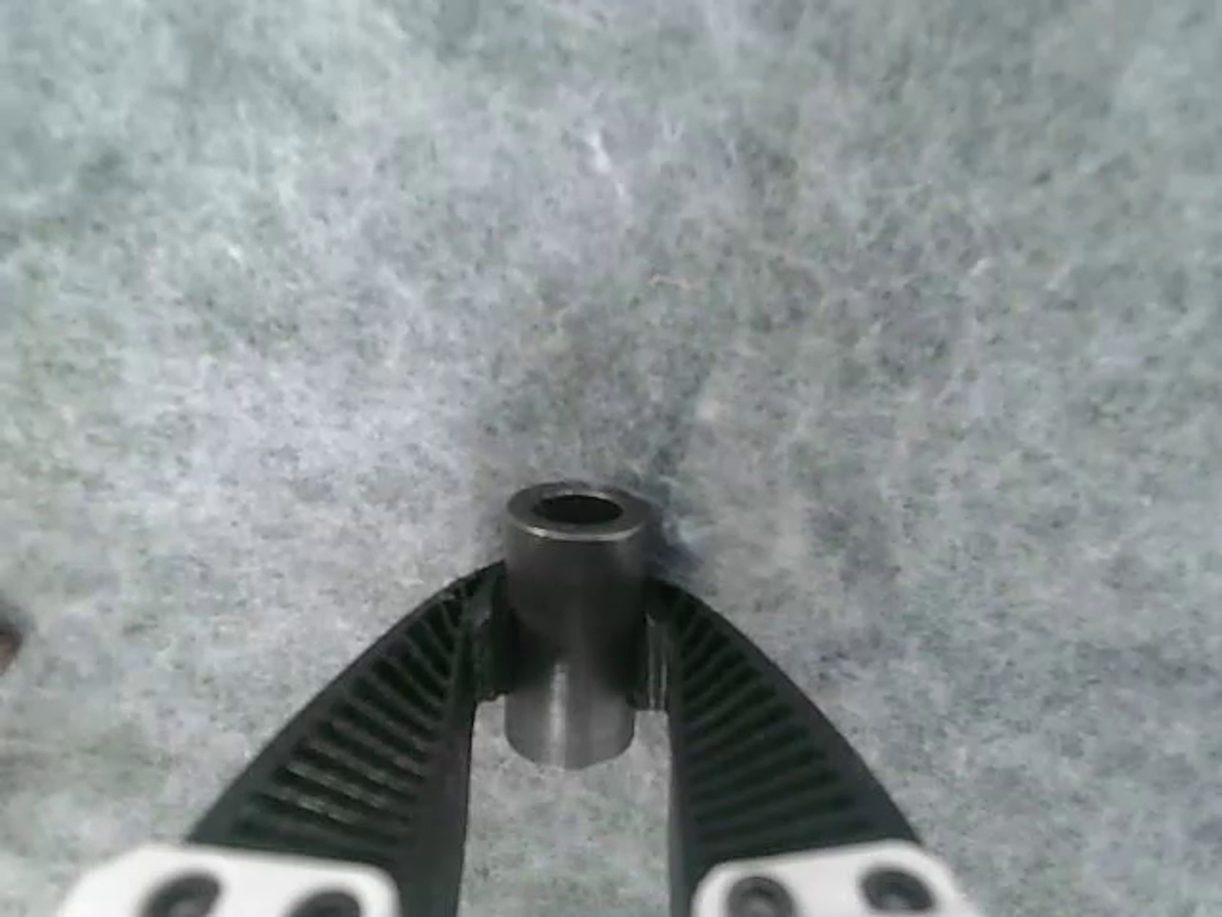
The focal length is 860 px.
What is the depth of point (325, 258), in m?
0.113
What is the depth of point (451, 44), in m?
0.104
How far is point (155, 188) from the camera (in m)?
0.111
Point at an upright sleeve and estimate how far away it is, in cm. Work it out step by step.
Location: (573, 661)
Edge pixels: (581, 482), (581, 768)
Size in the image = 768 - 482 = 286 px
Actual size ≈ 3.8 cm
Distance = focal length · actual size / size in the image = 860 · 3.8 / 286 = 11.4 cm
